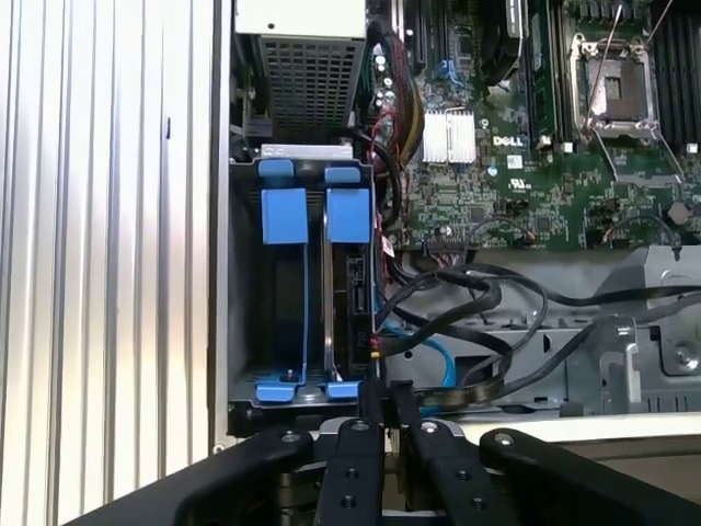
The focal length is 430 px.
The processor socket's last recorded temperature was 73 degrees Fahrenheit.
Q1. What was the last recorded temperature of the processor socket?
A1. 73 degrees Fahrenheit

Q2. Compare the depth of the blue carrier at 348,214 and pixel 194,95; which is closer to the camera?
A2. blue carrier at 348,214

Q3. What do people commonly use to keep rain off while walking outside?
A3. an umbrella

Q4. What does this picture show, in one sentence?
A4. It shows a gripper held over the exposed insides of a desktop-style computer.

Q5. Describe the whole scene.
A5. An open computer case is seen from above, with a green board at the upper right and a drive bay with blue plastic parts near the middle. Black cables loop across the metal floor of the case, and a ridged, light-coloured surface lies on the left. Dark gripper parts reach in from the bottom edge.

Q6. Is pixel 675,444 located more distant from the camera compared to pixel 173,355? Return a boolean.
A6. false

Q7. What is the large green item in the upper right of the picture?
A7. a circuit board

